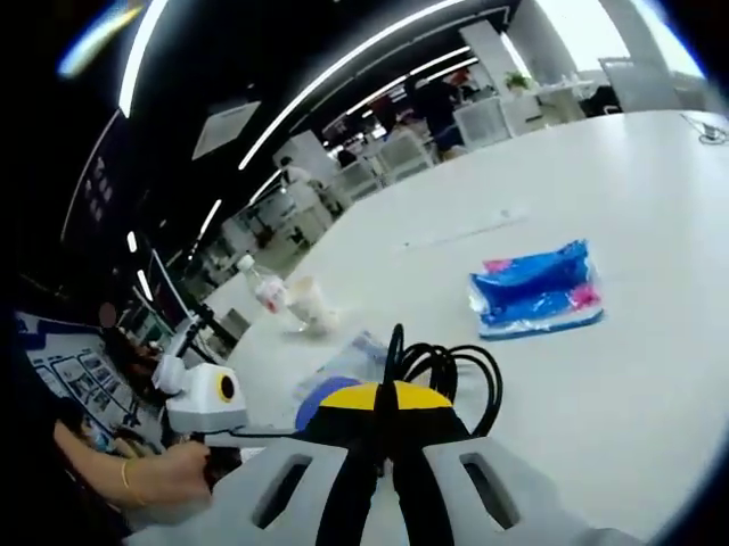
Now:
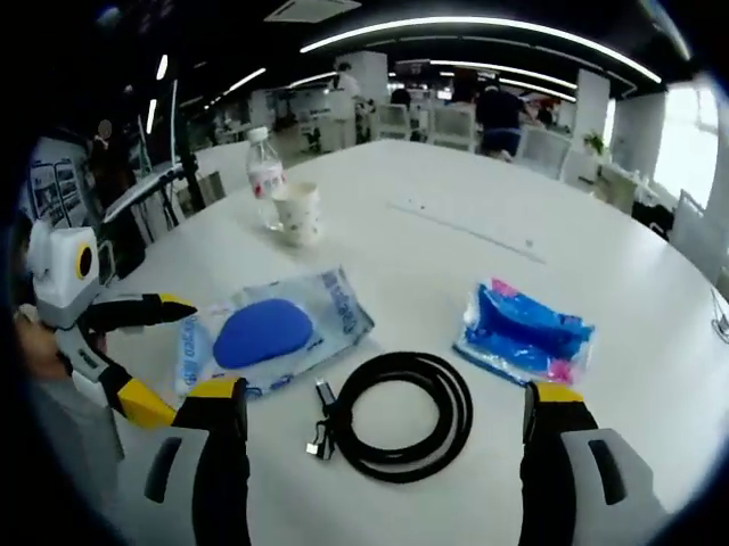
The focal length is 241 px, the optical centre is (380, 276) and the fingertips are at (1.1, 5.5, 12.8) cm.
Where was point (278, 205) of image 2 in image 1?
[293, 309]
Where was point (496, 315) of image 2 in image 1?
[501, 290]
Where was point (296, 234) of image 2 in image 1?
[320, 324]
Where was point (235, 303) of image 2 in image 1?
[297, 399]
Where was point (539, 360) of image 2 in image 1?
[558, 300]
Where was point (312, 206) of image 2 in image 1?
[319, 295]
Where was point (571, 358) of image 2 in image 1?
[586, 279]
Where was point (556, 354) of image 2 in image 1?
[571, 285]
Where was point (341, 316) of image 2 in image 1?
[380, 365]
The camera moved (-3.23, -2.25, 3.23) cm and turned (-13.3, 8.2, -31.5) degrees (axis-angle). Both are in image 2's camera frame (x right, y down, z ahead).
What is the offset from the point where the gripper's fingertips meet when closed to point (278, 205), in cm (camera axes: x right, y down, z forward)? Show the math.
Same point in image 1: (293, 309)
Lens distortion: too large to triangulate
Depth ~ 29.1 cm
Right of the camera ~ -13.6 cm
Down from the camera ~ -9.4 cm
From the fingertips = (right, down, depth) - fingertips = (-13.6, -9.4, 29.1) - (1.1, 5.5, 12.8) = (-14.7, -14.9, 16.3) cm
Is that point where the fingertips would close? no
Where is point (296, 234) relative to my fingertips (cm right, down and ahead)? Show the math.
Same point in image 1: (320, 324)
Lens distortion: small
Corrected for the turn = (320, 324) rotated by (13.3, -8.2, 31.5) degrees = (282, 221)
Parallax in x = 282 - 296 = -14 px
Pixels from centre = 282 - 380 = -98 px
Depth = (focal length * move right - pixels from centre * move ahead) / parallax = (241 * (-3.23) - (-98) * 3.23) / (-14) = (-778.43 - (-316.54)) / (-14) = -461.89 / (-14) = 33.0 cm
Right of the camera ~ -12.1 cm
Down from the camera ~ -5.9 cm
From the fingertips = (right, down, depth) - fingertips = (-12.1, -5.9, 33.0) - (1.1, 5.5, 12.8) = (-13.2, -11.4, 20.2) cm
Is that point where the fingertips would close? no
